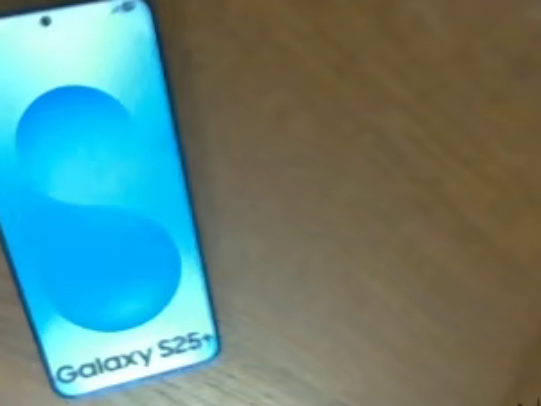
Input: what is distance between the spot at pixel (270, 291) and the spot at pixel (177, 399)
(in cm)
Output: They're about 6.9 centimeters apart.
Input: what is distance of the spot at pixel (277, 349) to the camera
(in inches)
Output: It's roughly 11.1 inches from the lens.
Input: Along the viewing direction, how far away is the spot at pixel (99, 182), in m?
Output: I'd estimate 0.224 meters.
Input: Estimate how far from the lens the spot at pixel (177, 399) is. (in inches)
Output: Somewhere near 10.8 inches.
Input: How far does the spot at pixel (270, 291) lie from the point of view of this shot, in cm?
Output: 27.1 centimeters.
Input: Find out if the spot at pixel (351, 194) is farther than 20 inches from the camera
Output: No.
